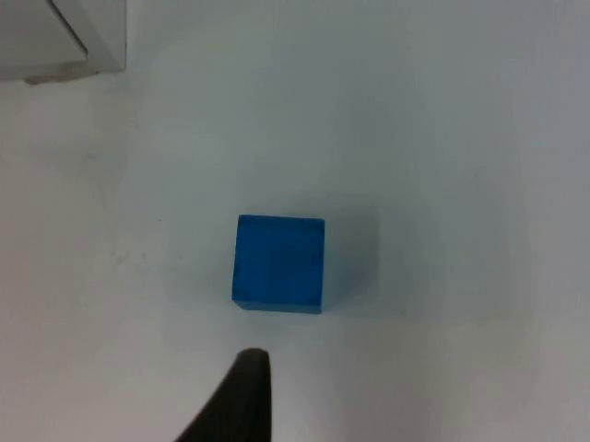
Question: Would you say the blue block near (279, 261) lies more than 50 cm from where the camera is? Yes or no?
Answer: No.

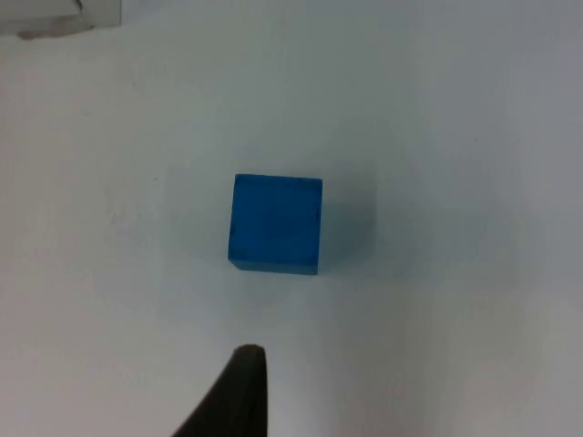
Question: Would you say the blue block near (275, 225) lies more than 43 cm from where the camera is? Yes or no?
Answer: No.

